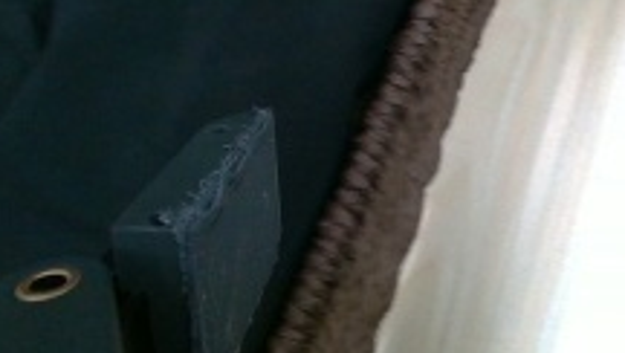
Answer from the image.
The distance from the camera to the spot at [85, 215] is 24.0 cm.
With the spot at [195, 279] set to zero depth, the spot at [366, 41] sits at 17.3 cm.
Measured from the camera, the spot at [594, 105] is 25.2 cm away.
Seen from the camera, the spot at [426, 82] lies at a depth of 16.3 cm.
The estimated depth of the spot at [496, 111] from the camera is 26.1 cm.
The spot at [496, 111] lies at a distance from the spot at [426, 82] of about 11.0 cm.
